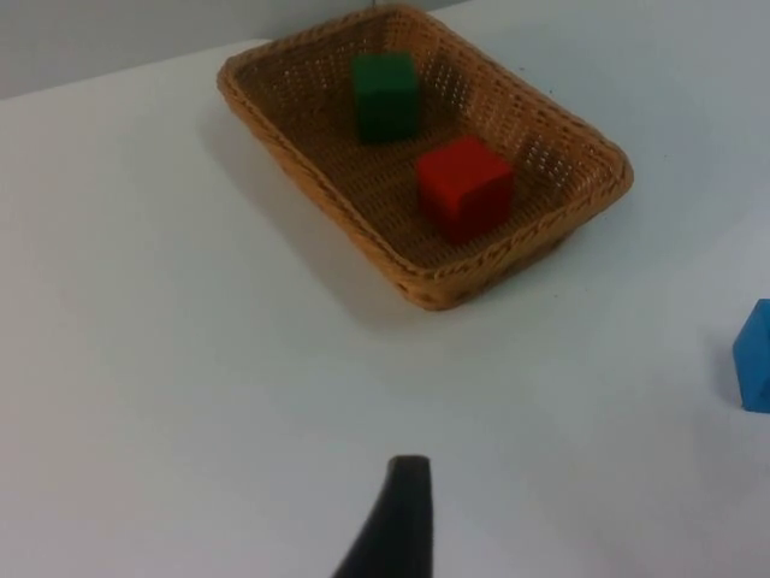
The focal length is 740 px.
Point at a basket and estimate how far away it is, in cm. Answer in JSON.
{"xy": [286, 87], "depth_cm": 61.6}
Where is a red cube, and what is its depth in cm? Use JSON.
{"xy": [463, 180], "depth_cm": 50.3}
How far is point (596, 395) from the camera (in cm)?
46.4
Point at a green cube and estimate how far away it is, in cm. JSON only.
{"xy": [386, 83], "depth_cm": 57.3}
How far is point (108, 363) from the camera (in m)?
0.485
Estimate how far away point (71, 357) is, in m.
0.488
